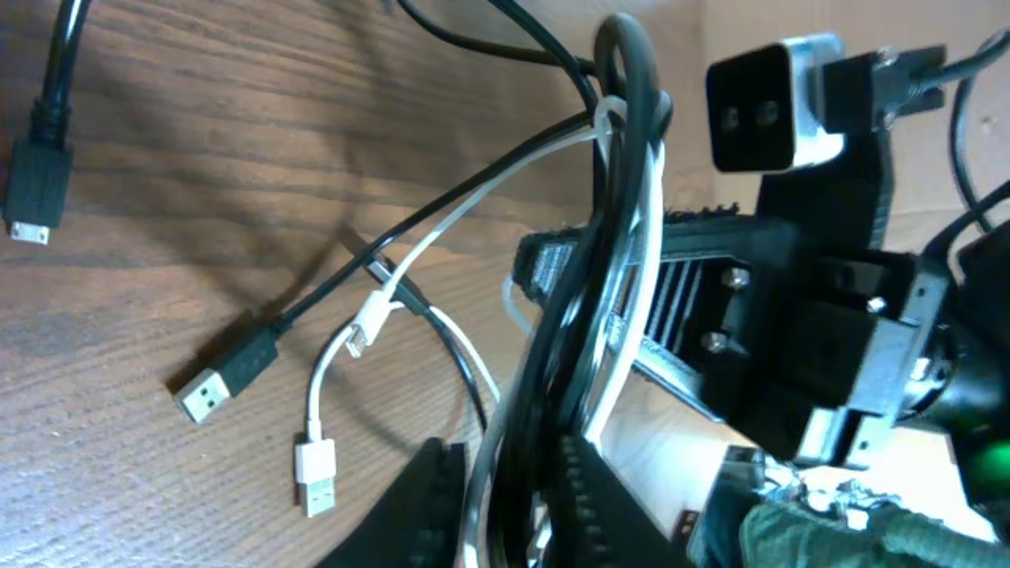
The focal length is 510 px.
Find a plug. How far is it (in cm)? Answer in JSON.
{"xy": [313, 452], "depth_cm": 19.5}
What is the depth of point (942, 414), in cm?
18.9
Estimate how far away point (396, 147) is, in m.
0.243
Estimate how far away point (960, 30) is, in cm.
73.9
